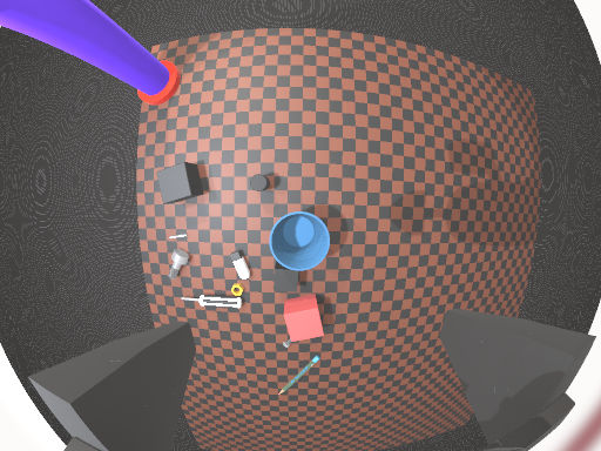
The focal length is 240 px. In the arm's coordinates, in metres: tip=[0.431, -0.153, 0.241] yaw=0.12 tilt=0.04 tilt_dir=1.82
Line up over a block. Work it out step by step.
Block: pixel (285, 278)
Where the gripper would land: (300, 219)
Error right in the image ≈ -0.025 m
Error up in the image ≈ -0.092 m
Image right, in the arm's axes = (cos(yaw), sin(yaw)) = (cos(0.12), sin(0.12)) = (0.993, 0.120)
Image up, in the arm's axes = (-sin(yaw), cos(yaw)) = (-0.120, 0.993)
Move = error right × image right + error up × image up = -0.025 × (0.993, 0.120) + (-0.092) × (-0.120, 0.993) = (-0.014, -0.094) m
Target = tip + move = (0.431, -0.153) + (-0.014, -0.094) = (0.417, -0.247) m
Length of the move = √((-0.014)² + (-0.094)²) = 0.095 m
Lined up before moving (within 0.02 m)? 0.095 ≥ 0.02, so no
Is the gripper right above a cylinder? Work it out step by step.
Cylinder: pixel (260, 182)
Where the gripper would land: (300, 219)
Error right in the image ≈ -0.060 m
Error up in the image ≈ 0.061 m
Image right, in the arm's axes = (cos(yaw), sin(yaw)) = (cos(0.12), sin(0.12)) = (0.993, 0.120)
Image up, in the arm's axes = (-sin(yaw), cos(yaw)) = (-0.120, 0.993)
Move = error right × image right + error up × image up = -0.060 × (0.993, 0.120) + 0.061 × (-0.120, 0.993) = (-0.067, 0.053) m
Target = tip + move = (0.431, -0.153) + (-0.067, 0.053) = (0.364, -0.100) m
Length of the move = √((-0.067)² + 0.053²) = 0.085 m
Lined up (within 0.02 m)? 0.085 ≥ 0.02, so no
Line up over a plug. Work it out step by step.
Plug: pixel (240, 264)
Where the gripper would land: (300, 219)
Error right in the image ≈ -0.103 m
Error up in the image ≈ -0.074 m
Image right, in the arm's axes = (cos(yaw), sin(yaw)) = (cos(0.12), sin(0.12)) = (0.993, 0.120)
Image up, in the arm's axes = (-sin(yaw), cos(yaw)) = (-0.120, 0.993)
Move = error right × image right + error up × image up = -0.103 × (0.993, 0.120) + (-0.074) × (-0.120, 0.993) = (-0.093, -0.086) m
Target = tip + move = (0.431, -0.153) + (-0.093, -0.086) = (0.338, -0.239) m
Length of the move = √((-0.093)² + (-0.086)²) = 0.127 m
Lined up before moving (within 0.02 m)? 0.127 ≥ 0.02, so no
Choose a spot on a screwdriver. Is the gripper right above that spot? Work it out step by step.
Screwdriver: pixel (218, 301)
Where the gripper would land: (300, 219)
Error right in the image ≈ -0.148 m
Error up in the image ≈ -0.142 m
Image right, in the arm's axes = (cos(yaw), sin(yaw)) = (cos(0.12), sin(0.12)) = (0.993, 0.120)
Image up, in the arm's axes = (-sin(yaw), cos(yaw)) = (-0.120, 0.993)
Move = error right × image right + error up × image up = -0.148 × (0.993, 0.120) + (-0.142) × (-0.120, 0.993) = (-0.130, -0.159) m
Target = tip + move = (0.431, -0.153) + (-0.130, -0.159) = (0.301, -0.312) m
Length of the move = √((-0.130)² + (-0.159)²) = 0.205 m
Lined up (within 0.02 m)? 0.205 ≥ 0.02, so no
